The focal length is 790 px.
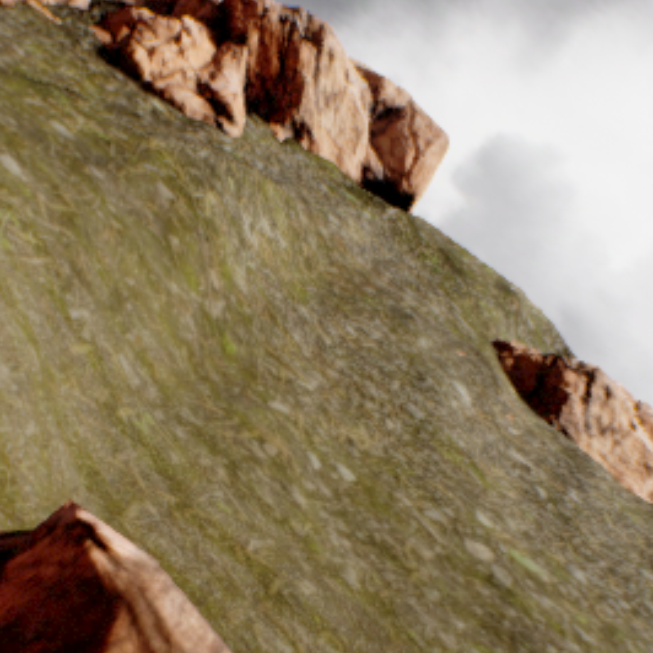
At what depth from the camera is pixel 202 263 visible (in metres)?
32.6

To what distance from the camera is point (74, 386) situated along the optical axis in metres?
18.4

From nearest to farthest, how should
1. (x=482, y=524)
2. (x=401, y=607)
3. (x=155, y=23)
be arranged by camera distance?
(x=401, y=607) → (x=482, y=524) → (x=155, y=23)

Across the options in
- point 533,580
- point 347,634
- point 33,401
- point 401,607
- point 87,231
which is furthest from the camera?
point 533,580

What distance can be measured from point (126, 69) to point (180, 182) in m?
35.6

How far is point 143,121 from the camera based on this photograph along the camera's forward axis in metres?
60.3

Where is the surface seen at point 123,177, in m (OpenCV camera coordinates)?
(-7.98, -5.53, 32.09)

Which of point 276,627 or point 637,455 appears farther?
point 637,455

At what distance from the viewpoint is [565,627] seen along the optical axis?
84.4 ft

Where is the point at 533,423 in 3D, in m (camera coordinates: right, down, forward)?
(13.50, 6.64, 52.25)

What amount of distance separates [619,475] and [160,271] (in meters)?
37.4

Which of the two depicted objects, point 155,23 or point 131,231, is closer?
point 131,231

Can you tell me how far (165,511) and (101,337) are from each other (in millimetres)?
6125

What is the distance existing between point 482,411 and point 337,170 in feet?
122

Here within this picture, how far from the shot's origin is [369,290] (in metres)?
53.1

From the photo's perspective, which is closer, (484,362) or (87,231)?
(87,231)

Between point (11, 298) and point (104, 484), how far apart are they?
190 inches

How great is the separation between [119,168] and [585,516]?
1090 inches

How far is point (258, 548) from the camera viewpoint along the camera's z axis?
1921 cm

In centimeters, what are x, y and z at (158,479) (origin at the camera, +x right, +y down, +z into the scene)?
(-412, 378, 1866)

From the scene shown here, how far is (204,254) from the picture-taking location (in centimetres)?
3320

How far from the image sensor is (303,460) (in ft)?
86.4

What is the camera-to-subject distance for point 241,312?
32898 mm
